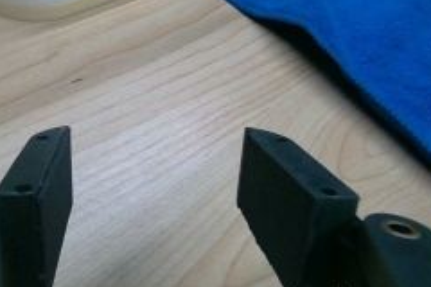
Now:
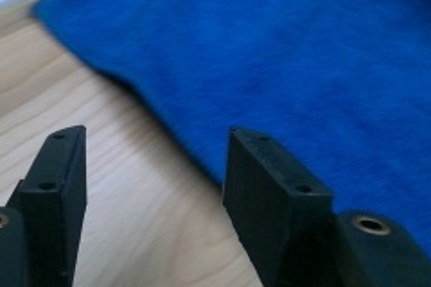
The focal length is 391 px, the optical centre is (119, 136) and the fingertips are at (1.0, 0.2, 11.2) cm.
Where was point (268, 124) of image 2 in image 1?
[411, 75]
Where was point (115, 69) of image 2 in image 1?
[281, 15]
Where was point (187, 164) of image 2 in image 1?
[343, 96]
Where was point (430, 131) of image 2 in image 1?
out of view
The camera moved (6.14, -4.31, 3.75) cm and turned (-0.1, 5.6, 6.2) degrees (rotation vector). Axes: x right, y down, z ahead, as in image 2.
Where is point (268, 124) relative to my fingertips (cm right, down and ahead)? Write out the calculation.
In image 1: (411, 75)
Lens distortion: small
Without the rotation = (411, 75) rotated by (0.1, -5.6, -6.2) degrees = (348, 51)
Shift in x = 348 - 268 = 80 px
Pixels from centre = 348 - 119 = 229 px
Depth = (focal length × move right - pixels from centre × move ahead) / shift = (391 × 6.14 - 229 × 3.75) / 80 = (2400.74 - 858.75) / 80 = 1541.99 / 80 = 19.3 cm
Right of the camera = (x - centre x) × depth / focal length = (268 - 119) × 19.3 / 391 = 7.4 cm
Down from the camera = (y - centre y) × depth / focal length = (124 - 136) × 19.3 / 391 = -0.6 cm
From the fingertips = (right, down, depth) - fingertips = (7.4, -0.6, 19.3) - (1.0, 0.2, 11.2) = (6.4, -0.8, 8.1) cm
If I closed now, would that point be between the fingertips? no
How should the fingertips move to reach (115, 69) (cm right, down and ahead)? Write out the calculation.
In image 1: (281, 15)
Lens distortion: small
Without the rotation = (281, 15) rotated by (0.1, -5.6, -6.2) degrees = (225, 4)
Shift in x = 225 - 115 = 110 px
Pixels from centre = 225 - 119 = 106 px
Depth = (focal length × move right - pixels from centre × move ahead) / shift = (391 × 6.14 - 106 × 3.75) / 110 = (2400.74 - 397.5) / 110 = 2003.24 / 110 = 18.2 cm
Right of the camera = (x - centre x) × depth / focal length = (115 - 119) × 18.2 / 391 = -0.2 cm
Down from the camera = (y - centre y) × depth / focal length = (69 - 136) × 18.2 / 391 = -3.1 cm
From the fingertips = (right, down, depth) - fingertips = (-0.2, -3.1, 18.2) - (1.0, 0.2, 11.2) = (-1.2, -3.3, 7.0) cm
If I closed now, would that point be between the fingertips? no
